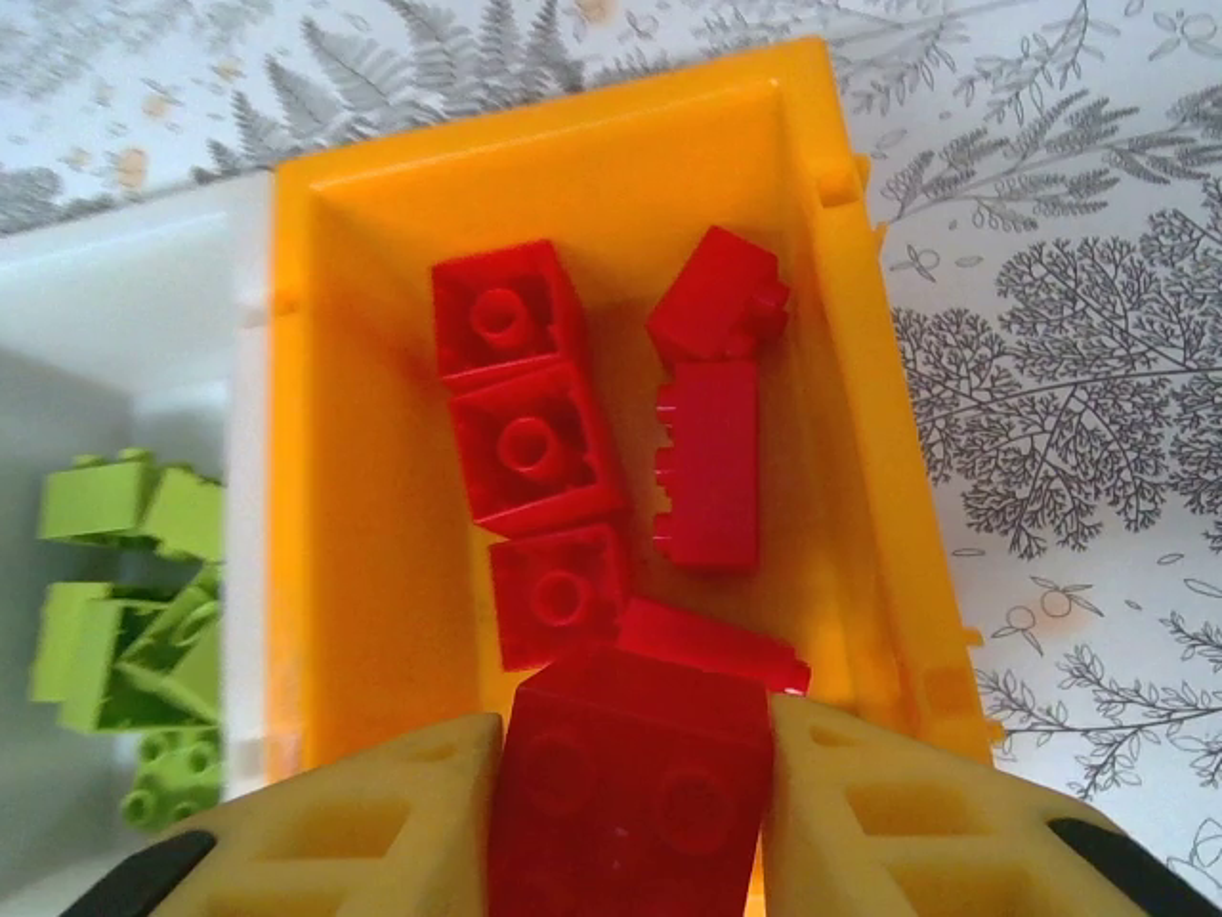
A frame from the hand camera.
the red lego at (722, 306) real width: 3 centimeters.
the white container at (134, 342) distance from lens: 20 centimeters.
